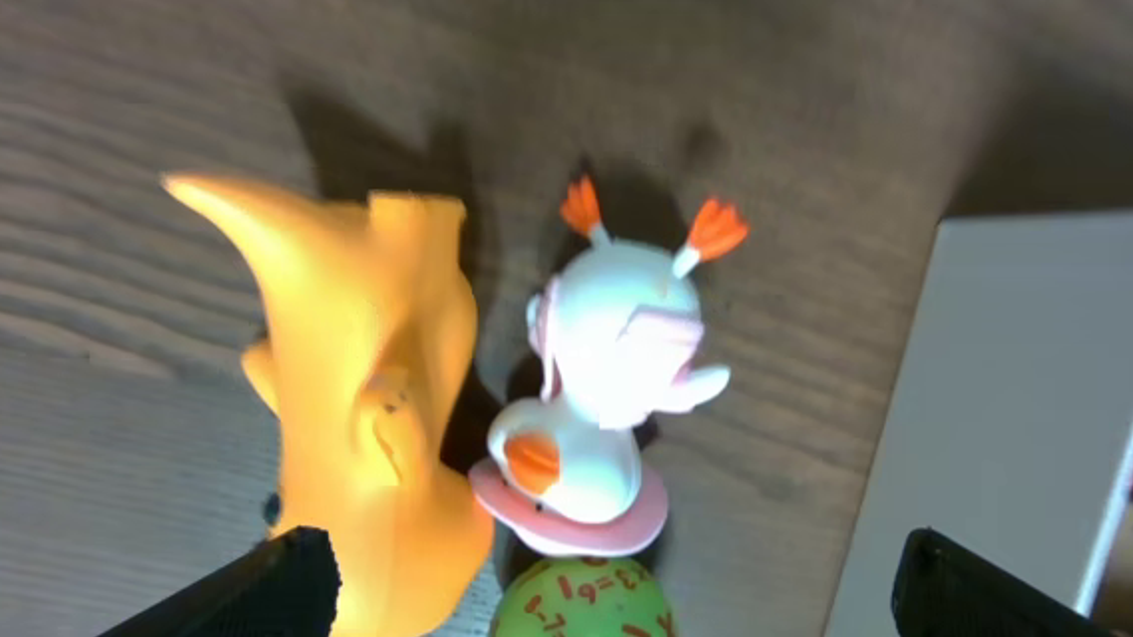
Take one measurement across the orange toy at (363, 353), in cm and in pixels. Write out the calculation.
Real span ≈ 13.2 cm
Edges: (316, 201), (445, 620)
Apparent span = √((445 − 316)² + (620 − 201)²) = 438 px
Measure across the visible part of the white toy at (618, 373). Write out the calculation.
Real span ≈ 10.4 cm
Edges: (557, 555), (660, 249)
Apparent span = √((660 − 557)² + (555 − 249)²) = 323 px
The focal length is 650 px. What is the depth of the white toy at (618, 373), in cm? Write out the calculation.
Depth = focal length × real span ÷ apparent span = 650 × 10.4 ÷ 323 = 20.9 cm
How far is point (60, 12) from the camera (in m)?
0.21
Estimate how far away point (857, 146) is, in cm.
24.9
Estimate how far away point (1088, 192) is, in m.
0.27
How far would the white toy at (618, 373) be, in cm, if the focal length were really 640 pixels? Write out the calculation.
Depth = focal length × real span ÷ apparent span = 640 × 10.4 ÷ 323 = 20.6 cm
